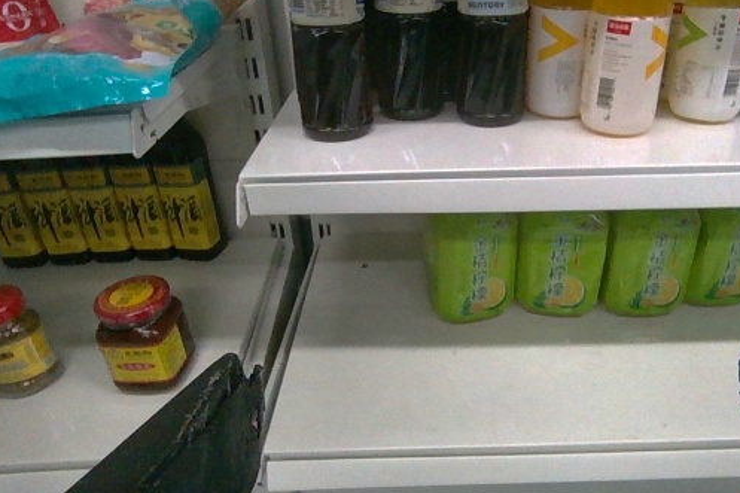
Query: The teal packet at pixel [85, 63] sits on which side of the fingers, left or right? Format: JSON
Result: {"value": "left"}
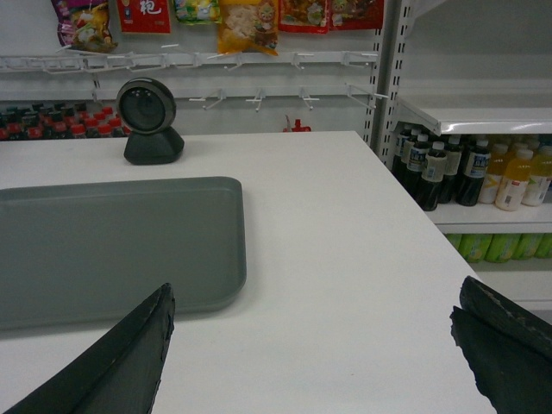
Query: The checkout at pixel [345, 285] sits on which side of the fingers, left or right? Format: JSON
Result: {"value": "right"}
